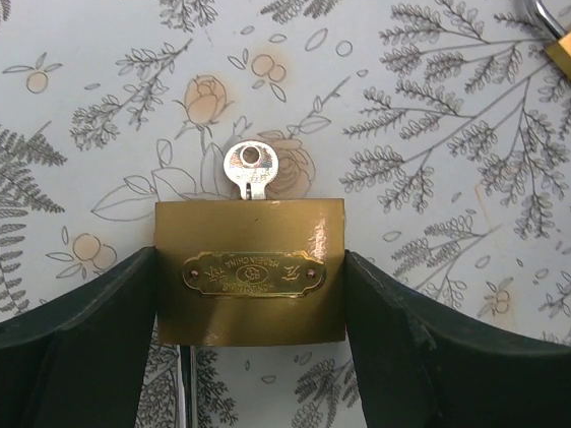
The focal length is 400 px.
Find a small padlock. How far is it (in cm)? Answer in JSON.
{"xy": [250, 268], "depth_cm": 13.5}
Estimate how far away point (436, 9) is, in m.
0.154
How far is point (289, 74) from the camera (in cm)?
15.3
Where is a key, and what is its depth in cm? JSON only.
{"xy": [250, 162], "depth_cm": 14.9}
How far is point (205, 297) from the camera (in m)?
0.136
